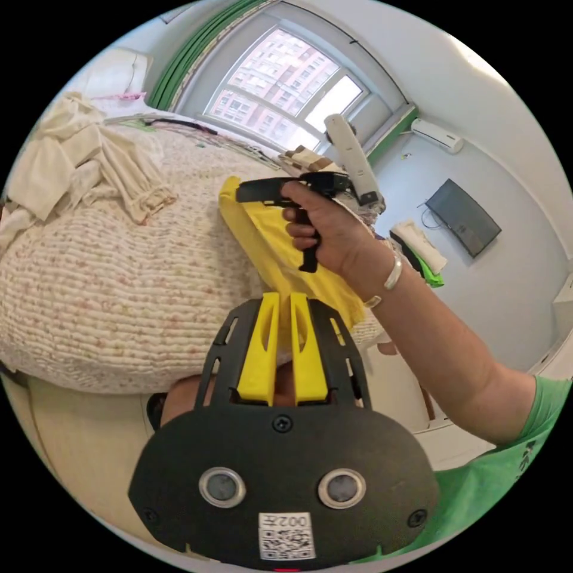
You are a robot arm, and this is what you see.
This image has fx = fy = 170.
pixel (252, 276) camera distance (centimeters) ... 26
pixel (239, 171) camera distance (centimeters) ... 54
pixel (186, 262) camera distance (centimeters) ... 20
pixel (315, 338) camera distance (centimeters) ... 8
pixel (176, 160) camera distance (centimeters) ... 36
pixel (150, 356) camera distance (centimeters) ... 14
